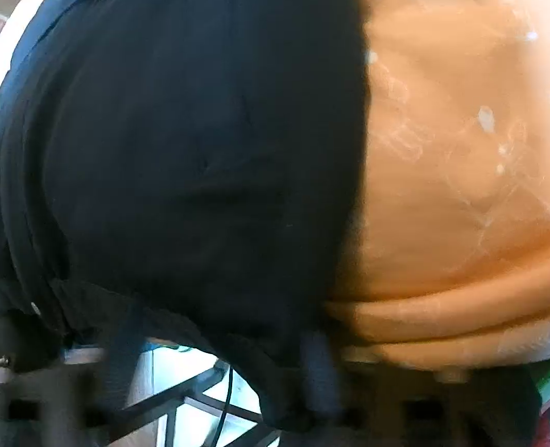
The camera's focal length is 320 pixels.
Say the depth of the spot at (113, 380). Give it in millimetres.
roughly 64 mm
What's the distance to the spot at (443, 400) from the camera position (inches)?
roughly 2.7 in
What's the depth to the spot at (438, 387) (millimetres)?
roughly 74 mm
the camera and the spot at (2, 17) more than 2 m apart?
no
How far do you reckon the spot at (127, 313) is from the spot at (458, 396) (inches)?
roughly 4.1 in
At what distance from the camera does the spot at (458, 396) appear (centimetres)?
roughly 6.8 cm
